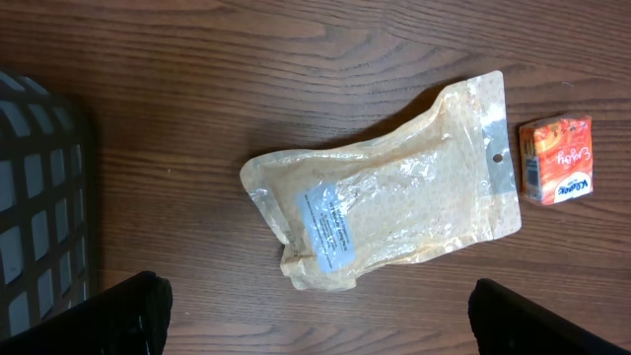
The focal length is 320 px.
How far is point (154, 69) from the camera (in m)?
0.254
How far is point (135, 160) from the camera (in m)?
0.268
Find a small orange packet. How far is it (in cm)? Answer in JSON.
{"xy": [555, 138], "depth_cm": 28.0}
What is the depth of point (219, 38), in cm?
25.4
